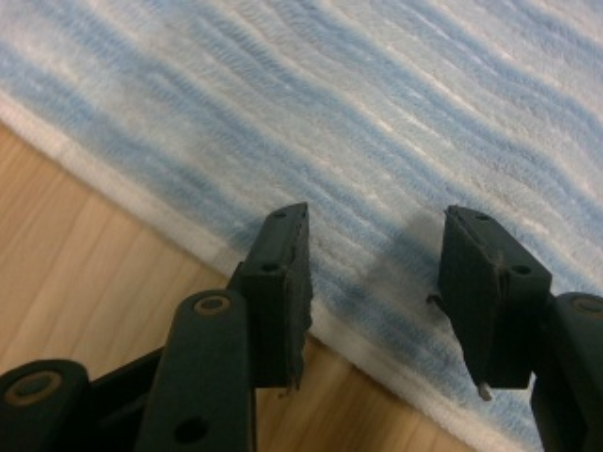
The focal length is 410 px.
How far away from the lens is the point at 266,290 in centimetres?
7.5

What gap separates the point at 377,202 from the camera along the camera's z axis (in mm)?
128

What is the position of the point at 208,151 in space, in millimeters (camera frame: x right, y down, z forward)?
(-29, -23, 131)

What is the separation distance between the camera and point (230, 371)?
0.059 meters

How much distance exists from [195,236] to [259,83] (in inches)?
2.05

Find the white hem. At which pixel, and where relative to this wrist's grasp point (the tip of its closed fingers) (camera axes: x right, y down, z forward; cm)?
(112, 183), offset (-7.8, -2.1, 1.9)

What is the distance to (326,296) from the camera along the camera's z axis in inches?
5.00

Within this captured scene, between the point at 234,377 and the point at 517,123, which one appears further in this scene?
the point at 517,123

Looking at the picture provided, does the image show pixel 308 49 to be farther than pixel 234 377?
Yes

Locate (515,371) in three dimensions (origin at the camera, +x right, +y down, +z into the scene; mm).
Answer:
(41, 28, 75)

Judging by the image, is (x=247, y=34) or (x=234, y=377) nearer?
(x=234, y=377)

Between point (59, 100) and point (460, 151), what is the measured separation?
127mm

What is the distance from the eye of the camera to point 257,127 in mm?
131

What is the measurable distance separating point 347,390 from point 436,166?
0.076 meters

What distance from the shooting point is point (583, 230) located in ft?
0.407

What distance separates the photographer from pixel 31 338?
0.131 metres

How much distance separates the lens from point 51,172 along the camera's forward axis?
0.133 metres

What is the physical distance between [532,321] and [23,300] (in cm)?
14.0
